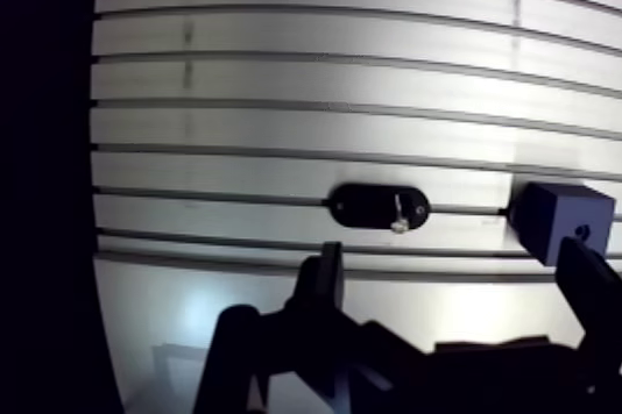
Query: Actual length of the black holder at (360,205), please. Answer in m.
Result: 0.114m
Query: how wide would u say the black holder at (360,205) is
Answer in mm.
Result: 45mm
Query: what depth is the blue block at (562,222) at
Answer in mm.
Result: 417mm
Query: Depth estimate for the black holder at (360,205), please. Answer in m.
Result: 0.457m
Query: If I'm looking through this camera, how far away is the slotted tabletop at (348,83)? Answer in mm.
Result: 440mm
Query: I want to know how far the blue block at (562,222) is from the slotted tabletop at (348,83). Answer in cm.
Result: 25.5cm
